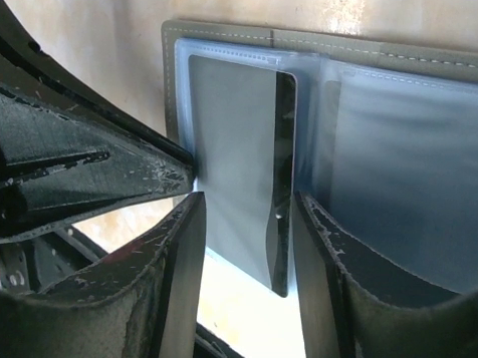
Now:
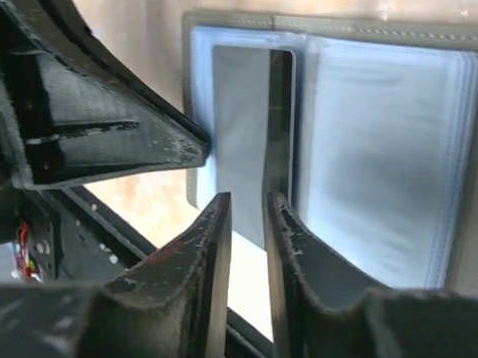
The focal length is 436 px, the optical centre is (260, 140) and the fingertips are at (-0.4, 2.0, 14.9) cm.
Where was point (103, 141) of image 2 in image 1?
[70, 178]
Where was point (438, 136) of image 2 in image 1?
out of view
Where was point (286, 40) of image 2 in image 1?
[294, 62]
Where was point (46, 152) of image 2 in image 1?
[2, 199]
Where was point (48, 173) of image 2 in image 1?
[7, 224]
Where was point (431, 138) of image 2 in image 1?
out of view
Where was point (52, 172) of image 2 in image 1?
[12, 222]
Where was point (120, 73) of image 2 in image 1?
[80, 95]
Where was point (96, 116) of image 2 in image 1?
[57, 150]
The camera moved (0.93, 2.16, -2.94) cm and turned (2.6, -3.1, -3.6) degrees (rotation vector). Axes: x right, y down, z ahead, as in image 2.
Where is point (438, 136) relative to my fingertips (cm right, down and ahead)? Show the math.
In image 1: out of view, so can't triangulate
Estimated depth ~ 12.9 cm
Right of the camera = (x - centre x) * depth / focal length = (438 - 260) * 12.9 / 436 = 5.3 cm
Down from the camera = (y - centre y) * depth / focal length = (136 - 140) * 12.9 / 436 = -0.1 cm
From the fingertips = (right, down, depth) - fingertips = (5.3, -0.1, 12.9) - (-0.4, 2.0, 14.9) = (5.7, -2.1, -2.0) cm
Between the fingers? no
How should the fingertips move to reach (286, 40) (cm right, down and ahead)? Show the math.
In image 1: (294, 62)
Lens distortion: small
Without the rotation = (294, 62) rotated by (-2.6, 3.1, 3.6) degrees = (322, 85)
Disparity in y = 85 - 40 = 45 px
Pixels from centre = 85 - 140 = -55 px
Depth = (focal length * move down - pixels from centre * move ahead) / disparity = (436 * 2.16 - (-55) * (-2.94)) / 45 = (941.76 - 161.7) / 45 = 780.06 / 45 = 17.3 cm
Right of the camera = (x - centre x) * depth / focal length = (286 - 260) * 17.3 / 436 = 1.0 cm
Down from the camera = (y - centre y) * depth / focal length = (40 - 140) * 17.3 / 436 = -4.0 cm
From the fingertips = (right, down, depth) - fingertips = (1.0, -4.0, 17.3) - (-0.4, 2.0, 14.9) = (1.4, -6.0, 2.4) cm
Between the fingers? no
